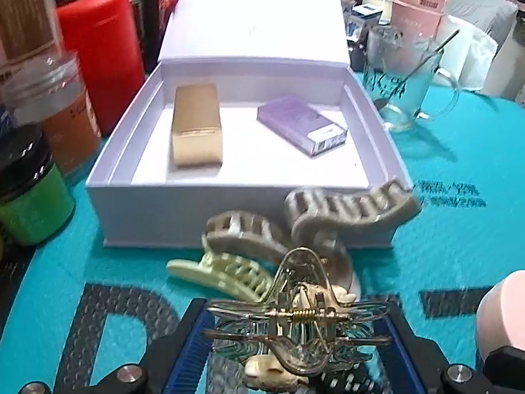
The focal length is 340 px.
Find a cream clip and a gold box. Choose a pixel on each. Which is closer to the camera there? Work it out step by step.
Cream clip: at (269, 375), depth ≈ 9.2 cm
Gold box: at (195, 131), depth ≈ 27.7 cm
Comparison: 9.2 < 27.7
Closer: cream clip
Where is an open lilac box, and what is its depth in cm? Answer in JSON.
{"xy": [236, 204], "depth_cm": 21.6}
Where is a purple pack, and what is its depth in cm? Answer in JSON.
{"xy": [300, 124], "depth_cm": 33.6}
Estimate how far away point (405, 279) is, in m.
0.237
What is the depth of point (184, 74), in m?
0.359
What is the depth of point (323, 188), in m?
0.213
